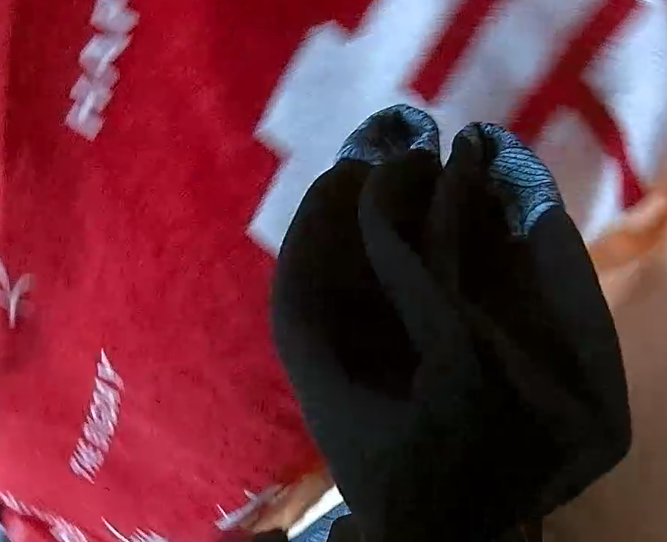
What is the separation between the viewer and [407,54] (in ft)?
0.640

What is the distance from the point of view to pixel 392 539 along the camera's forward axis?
80mm

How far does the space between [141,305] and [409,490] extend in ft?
0.924

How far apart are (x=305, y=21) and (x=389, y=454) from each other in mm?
198

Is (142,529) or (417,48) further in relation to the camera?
(142,529)

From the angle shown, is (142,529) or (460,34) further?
(142,529)

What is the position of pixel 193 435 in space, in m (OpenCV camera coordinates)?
(-0.125, 0.136, 0.373)

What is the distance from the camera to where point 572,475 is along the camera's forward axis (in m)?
0.077

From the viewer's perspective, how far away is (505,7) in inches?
6.84

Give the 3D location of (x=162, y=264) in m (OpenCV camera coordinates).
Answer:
(-0.112, -0.007, 0.290)

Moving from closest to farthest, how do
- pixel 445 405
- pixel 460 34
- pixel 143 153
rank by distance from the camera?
pixel 445 405
pixel 460 34
pixel 143 153

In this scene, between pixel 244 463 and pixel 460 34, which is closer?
pixel 460 34

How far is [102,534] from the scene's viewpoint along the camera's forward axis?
0.628 meters

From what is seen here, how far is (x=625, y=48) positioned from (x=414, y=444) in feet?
0.652

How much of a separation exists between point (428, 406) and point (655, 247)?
0.656 feet

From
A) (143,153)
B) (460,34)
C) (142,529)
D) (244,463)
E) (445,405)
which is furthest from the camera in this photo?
(142,529)

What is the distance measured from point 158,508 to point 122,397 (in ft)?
0.678

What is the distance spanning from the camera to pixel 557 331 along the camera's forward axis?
0.087m

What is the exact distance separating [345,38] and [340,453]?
18.5 cm

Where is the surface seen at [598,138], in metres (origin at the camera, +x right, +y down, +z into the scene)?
(0.123, -0.070, 0.193)

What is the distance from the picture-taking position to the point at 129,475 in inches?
18.49

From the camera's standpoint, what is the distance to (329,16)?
0.197m

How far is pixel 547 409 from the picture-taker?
7.8 cm
